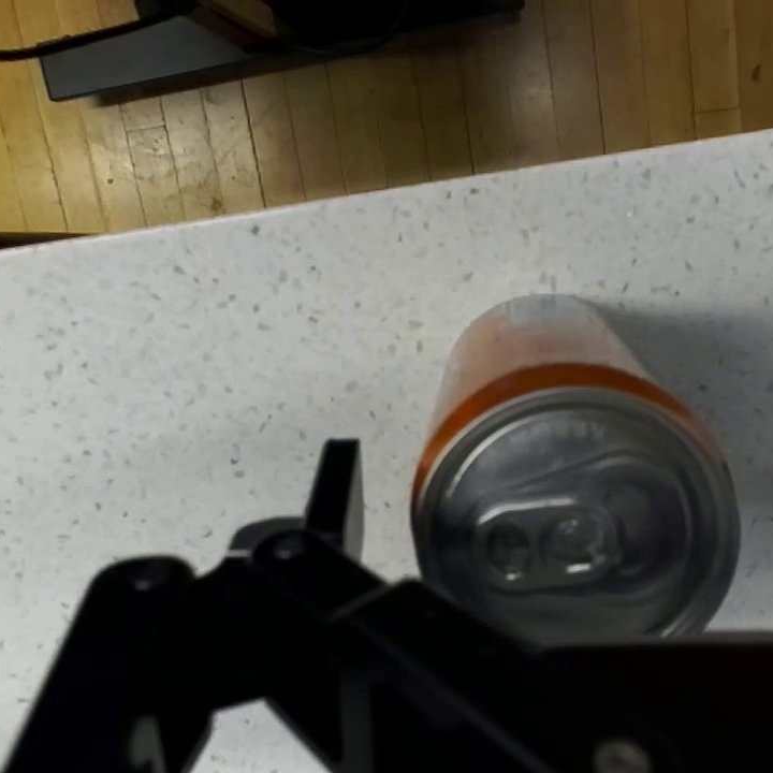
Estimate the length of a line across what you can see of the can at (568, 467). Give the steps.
Physical size ≈ 5.1 cm
Opposite edges: (414, 478), (723, 457)
Apparent size = sqrt((723 - 414)^2 + (478 - 457)^2) = 310 px
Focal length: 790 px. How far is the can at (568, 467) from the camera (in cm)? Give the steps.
Distance from the camera = focal length * physical size / apparent size = 790 * 5.1 / 310 = 13.0 cm
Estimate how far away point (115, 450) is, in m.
0.247
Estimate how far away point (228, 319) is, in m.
0.234
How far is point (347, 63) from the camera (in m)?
1.102
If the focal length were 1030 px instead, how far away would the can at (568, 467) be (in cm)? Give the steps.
Distance from the camera = focal length * physical size / apparent size = 1030 * 5.1 / 310 = 16.9 cm
